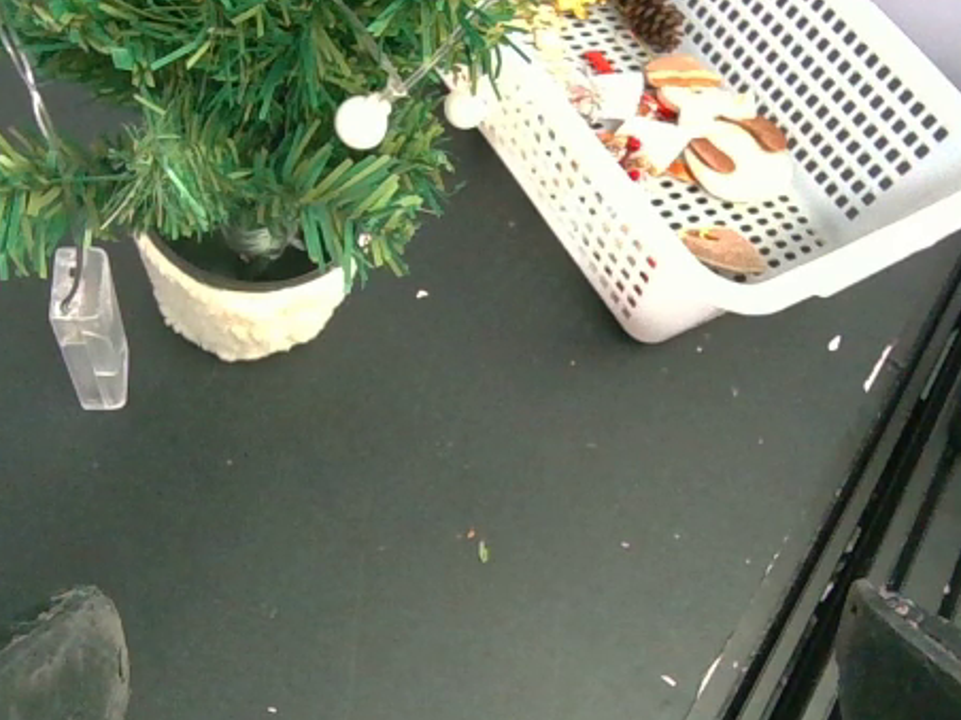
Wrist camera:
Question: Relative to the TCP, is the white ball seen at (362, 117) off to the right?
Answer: No.

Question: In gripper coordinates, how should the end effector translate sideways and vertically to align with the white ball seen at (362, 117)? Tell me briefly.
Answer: The gripper should go 3.8 cm left and 2.7 cm up.

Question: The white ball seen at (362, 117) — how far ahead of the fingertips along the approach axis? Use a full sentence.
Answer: The gripper's remaining advance to be level with the white ball seen at (362, 117) is 17.6 cm.

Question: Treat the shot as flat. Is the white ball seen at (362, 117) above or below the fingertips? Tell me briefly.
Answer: The white ball seen at (362, 117) appears above the fingertips in the shot.

